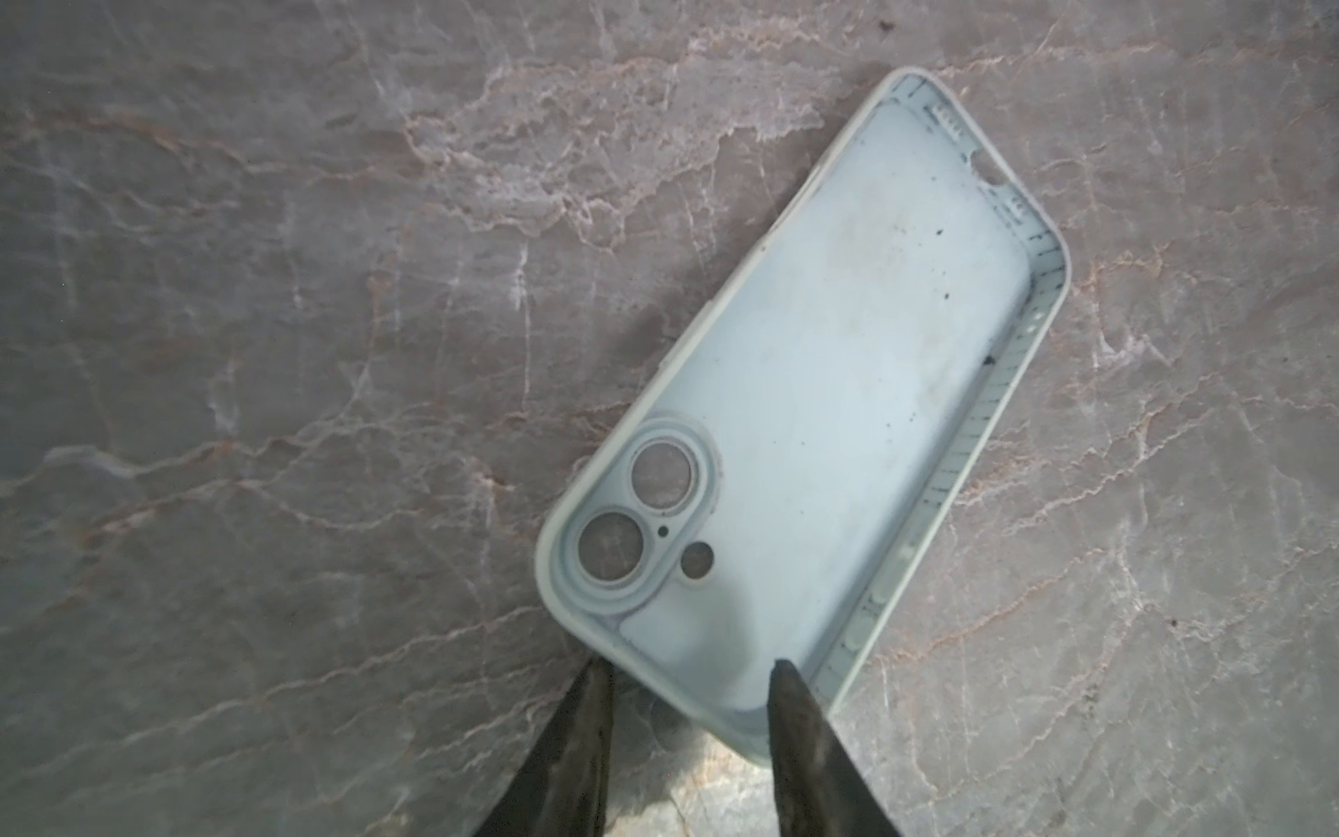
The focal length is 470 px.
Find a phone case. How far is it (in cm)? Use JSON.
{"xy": [818, 405], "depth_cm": 11.7}
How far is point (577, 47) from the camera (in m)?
0.104
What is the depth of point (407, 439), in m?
0.091
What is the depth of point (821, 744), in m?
0.070
